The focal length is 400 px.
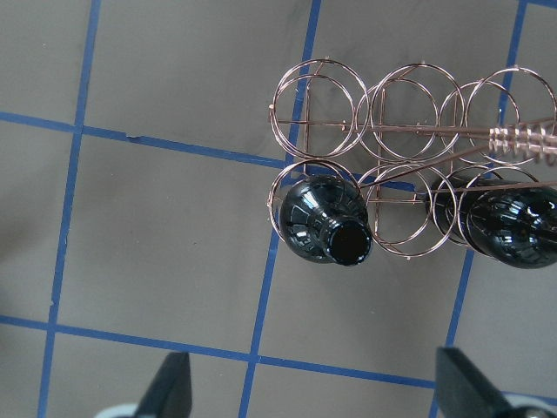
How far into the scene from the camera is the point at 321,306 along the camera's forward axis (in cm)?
48.7

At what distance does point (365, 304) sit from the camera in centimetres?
48.9

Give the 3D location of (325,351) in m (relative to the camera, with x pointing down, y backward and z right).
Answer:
(0.178, -0.493, 0.052)

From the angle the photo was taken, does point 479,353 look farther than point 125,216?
Yes

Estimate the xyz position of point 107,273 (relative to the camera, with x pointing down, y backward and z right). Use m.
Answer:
(0.078, -0.474, -0.208)

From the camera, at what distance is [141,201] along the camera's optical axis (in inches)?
18.39

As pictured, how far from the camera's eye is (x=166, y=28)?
0.449 meters

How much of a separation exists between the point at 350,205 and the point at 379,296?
22.3cm

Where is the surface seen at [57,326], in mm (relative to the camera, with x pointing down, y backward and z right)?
(143, -478, -270)

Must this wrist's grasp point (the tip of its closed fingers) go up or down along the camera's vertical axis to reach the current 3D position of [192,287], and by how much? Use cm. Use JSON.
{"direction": "down", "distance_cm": 3.7}

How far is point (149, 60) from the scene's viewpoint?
1.483 feet

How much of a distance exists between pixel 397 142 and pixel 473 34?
0.151 m

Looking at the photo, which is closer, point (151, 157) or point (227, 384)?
point (151, 157)

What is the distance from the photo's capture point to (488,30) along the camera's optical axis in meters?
0.463

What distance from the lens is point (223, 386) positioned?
19.40 inches

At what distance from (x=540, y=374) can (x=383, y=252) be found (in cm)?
26.0

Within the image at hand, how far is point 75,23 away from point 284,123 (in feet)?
0.842

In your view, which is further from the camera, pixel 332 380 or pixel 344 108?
pixel 332 380

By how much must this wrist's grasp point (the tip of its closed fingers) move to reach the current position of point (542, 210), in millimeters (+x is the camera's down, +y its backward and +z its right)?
(-57, -150, 189)

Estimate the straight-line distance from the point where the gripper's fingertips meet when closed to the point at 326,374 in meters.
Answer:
0.369

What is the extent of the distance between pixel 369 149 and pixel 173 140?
0.227 m

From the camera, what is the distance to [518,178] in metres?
0.481

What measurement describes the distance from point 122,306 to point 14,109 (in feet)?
0.843

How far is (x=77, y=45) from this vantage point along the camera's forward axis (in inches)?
17.62

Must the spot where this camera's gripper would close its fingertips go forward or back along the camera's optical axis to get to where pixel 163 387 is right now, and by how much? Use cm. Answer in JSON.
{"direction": "back", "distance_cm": 4.2}
